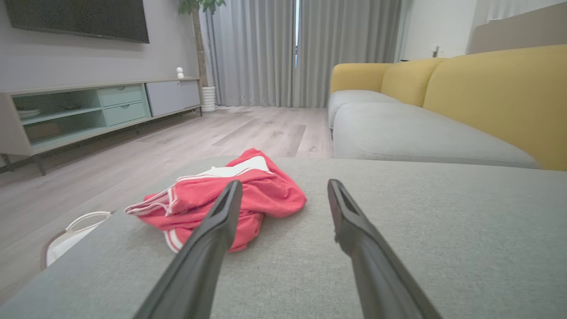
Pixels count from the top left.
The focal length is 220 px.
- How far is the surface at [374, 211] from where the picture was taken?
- 29.2 cm
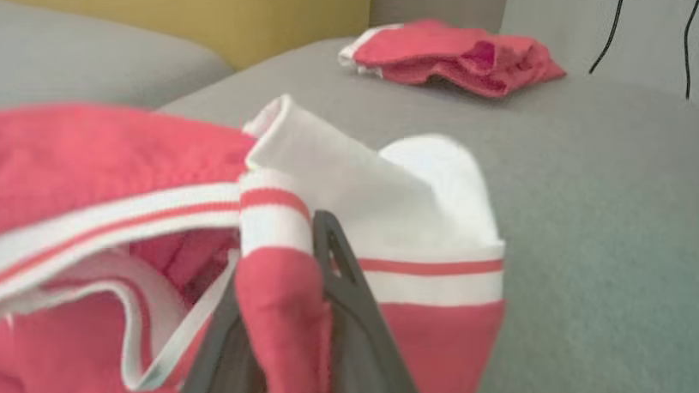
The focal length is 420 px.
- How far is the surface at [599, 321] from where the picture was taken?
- 20.0 cm
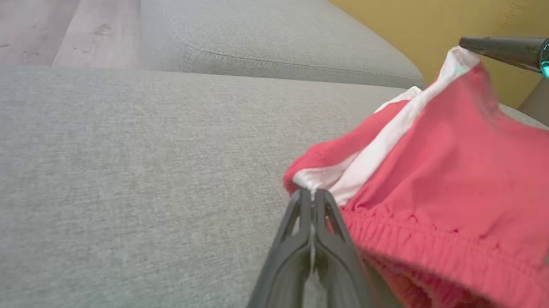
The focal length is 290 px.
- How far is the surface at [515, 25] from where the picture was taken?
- 53.4 cm
